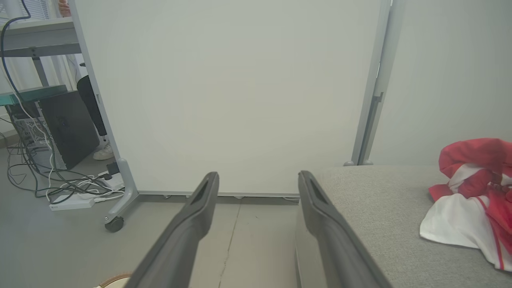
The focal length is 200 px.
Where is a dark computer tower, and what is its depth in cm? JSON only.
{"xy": [59, 110], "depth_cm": 126.4}
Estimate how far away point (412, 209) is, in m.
0.326
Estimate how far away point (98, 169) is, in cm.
132.3
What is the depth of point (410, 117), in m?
0.720
